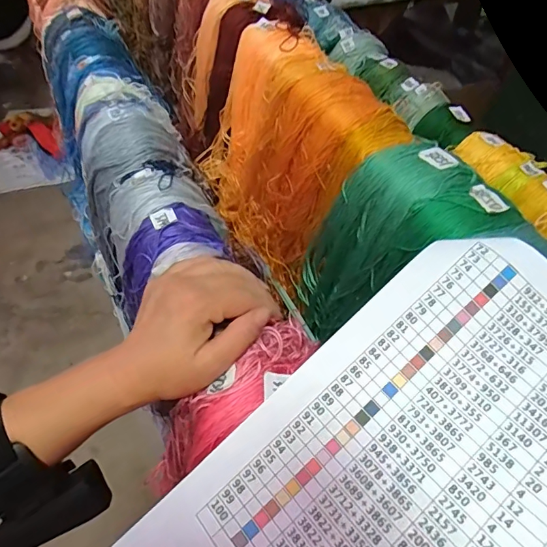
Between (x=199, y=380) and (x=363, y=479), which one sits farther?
(x=199, y=380)

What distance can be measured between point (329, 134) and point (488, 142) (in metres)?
0.230

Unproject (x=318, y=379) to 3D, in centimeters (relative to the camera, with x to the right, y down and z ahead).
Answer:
(2.4, 5.8, 24.0)

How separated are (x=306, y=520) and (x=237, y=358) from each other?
0.100 m

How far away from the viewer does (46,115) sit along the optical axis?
83.20 inches

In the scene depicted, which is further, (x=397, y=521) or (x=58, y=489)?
(x=58, y=489)

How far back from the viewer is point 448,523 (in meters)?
0.205

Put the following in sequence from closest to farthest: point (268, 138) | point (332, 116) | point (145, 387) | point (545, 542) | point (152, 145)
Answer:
point (545, 542)
point (145, 387)
point (332, 116)
point (152, 145)
point (268, 138)

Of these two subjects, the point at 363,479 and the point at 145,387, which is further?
the point at 145,387

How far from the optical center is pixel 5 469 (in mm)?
245

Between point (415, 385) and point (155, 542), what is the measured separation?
155 millimetres

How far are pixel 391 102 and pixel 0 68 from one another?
2561mm

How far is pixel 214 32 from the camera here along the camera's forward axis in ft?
1.773

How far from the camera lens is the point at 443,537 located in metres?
0.203

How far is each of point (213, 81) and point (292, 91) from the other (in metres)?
0.175

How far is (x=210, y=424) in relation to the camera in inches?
10.22

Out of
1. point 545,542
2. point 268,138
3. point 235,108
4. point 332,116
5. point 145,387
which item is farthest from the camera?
point 235,108

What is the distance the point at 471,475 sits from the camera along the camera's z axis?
0.213 meters

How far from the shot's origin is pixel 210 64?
0.569m

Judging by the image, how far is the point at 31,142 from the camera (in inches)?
81.64

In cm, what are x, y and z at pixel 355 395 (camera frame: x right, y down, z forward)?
(4.4, 6.6, 23.6)

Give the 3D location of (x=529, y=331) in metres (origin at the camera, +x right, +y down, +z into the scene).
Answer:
(0.137, 0.031, 0.236)

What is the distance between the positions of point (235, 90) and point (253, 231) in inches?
6.54
